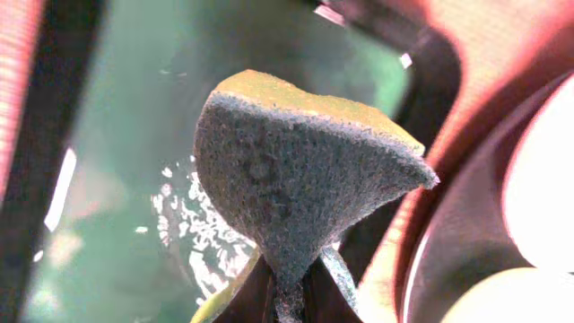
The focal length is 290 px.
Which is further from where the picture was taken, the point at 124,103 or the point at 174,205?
the point at 174,205

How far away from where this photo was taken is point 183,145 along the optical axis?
168mm

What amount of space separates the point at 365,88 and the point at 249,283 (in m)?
0.144

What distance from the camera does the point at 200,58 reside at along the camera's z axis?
15.7 centimetres

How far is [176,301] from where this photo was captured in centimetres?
19.5

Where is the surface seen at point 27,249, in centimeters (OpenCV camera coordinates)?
(-14.6, 4.9, 16.0)

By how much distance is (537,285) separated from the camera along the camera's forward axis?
0.801ft

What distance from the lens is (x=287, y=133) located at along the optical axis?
2.86 inches

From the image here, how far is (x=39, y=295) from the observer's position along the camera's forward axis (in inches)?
6.83

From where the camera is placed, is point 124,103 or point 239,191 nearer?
point 239,191

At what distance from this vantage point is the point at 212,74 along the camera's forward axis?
0.526ft

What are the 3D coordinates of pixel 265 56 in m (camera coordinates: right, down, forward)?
(-0.013, -0.059, 0.163)

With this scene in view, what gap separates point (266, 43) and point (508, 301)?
281 millimetres

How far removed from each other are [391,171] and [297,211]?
30 millimetres

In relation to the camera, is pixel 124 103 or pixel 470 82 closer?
pixel 124 103

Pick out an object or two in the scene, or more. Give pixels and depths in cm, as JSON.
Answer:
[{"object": "sponge", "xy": [296, 170], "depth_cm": 7.5}]

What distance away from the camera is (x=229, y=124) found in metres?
0.077

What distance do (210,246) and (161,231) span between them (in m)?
0.031
